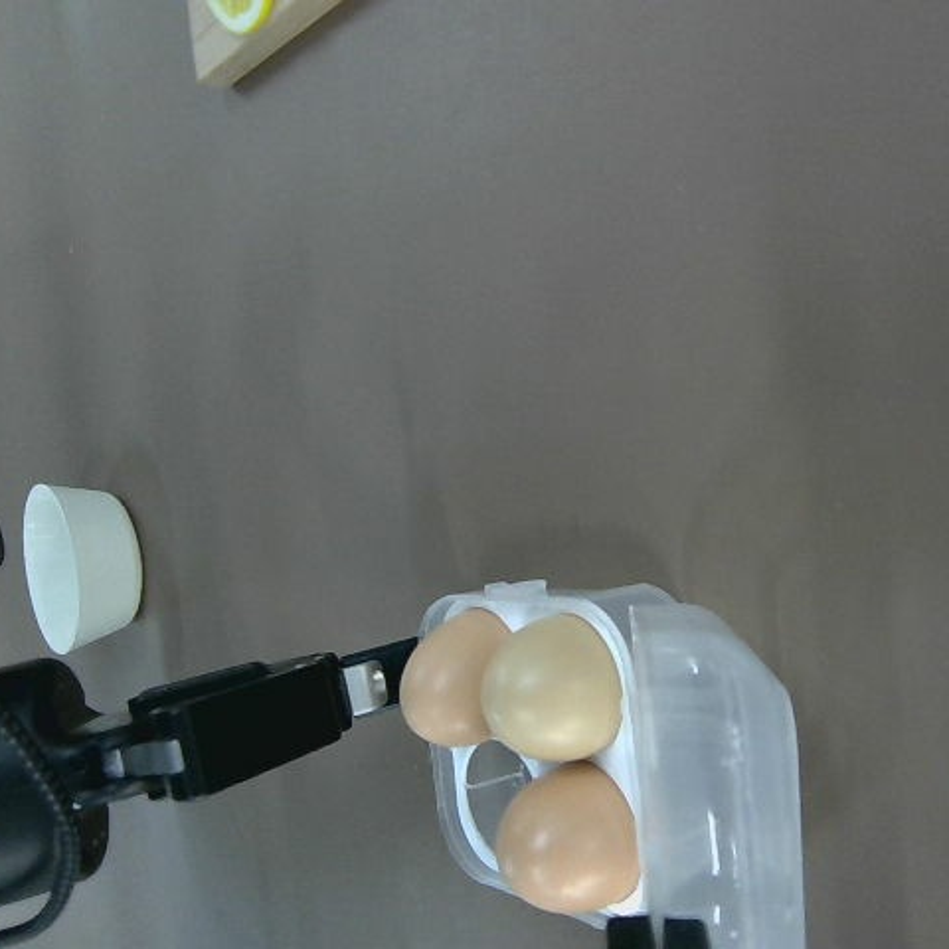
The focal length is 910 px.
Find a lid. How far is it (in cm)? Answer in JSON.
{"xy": [714, 720], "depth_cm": 20.7}
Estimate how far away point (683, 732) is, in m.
0.21
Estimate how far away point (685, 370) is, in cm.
28.4
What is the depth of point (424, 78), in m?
0.36
